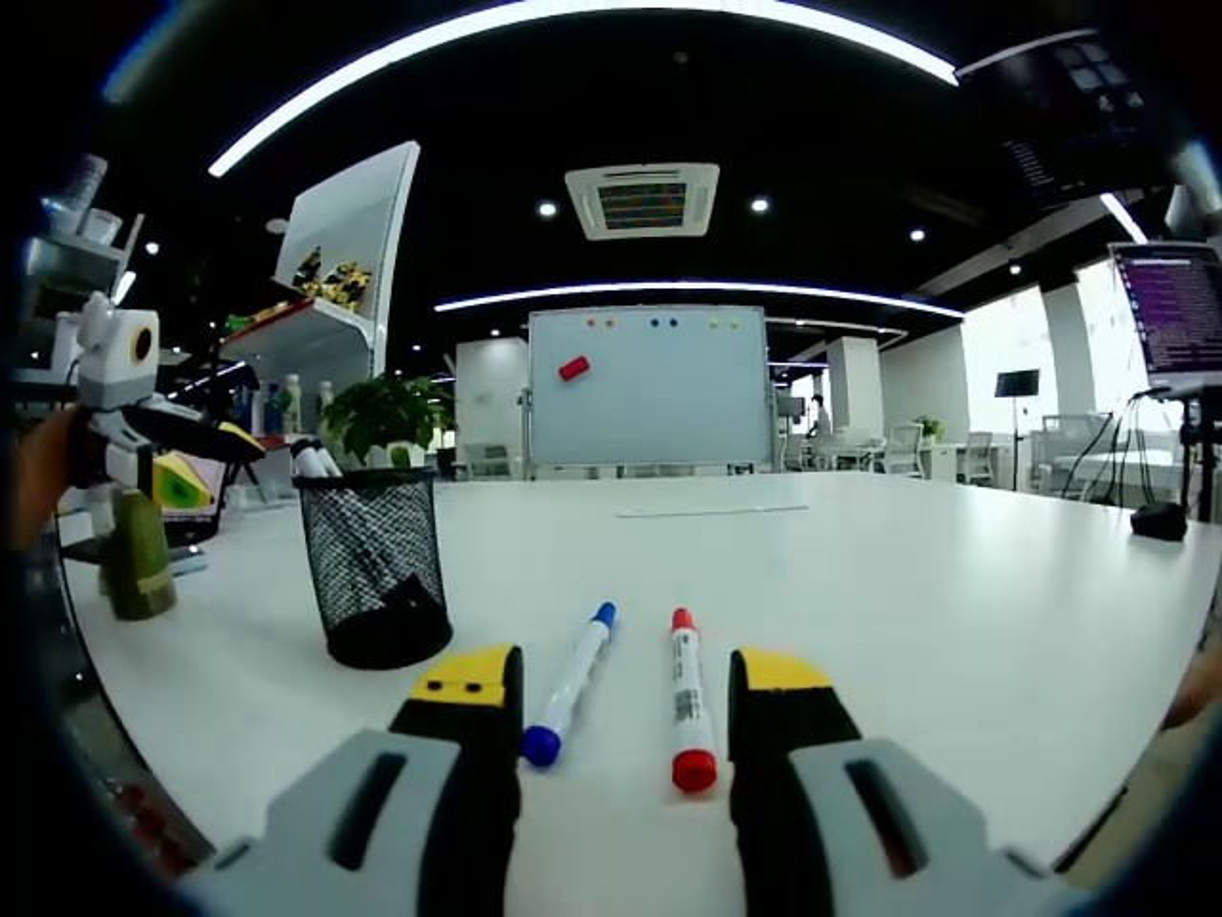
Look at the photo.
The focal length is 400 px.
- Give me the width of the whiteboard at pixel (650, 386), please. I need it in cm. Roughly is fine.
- That'd be about 58 centimetres.
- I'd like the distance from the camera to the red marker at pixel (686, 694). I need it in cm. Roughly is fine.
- 13 centimetres, roughly.
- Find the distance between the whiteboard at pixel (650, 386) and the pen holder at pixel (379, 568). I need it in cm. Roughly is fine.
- roughly 132 centimetres
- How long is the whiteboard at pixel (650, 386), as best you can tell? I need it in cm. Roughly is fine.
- About 87 centimetres.
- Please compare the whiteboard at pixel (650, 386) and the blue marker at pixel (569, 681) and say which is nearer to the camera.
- That would be the blue marker.
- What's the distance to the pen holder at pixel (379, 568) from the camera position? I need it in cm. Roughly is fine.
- 16 centimetres, roughly.
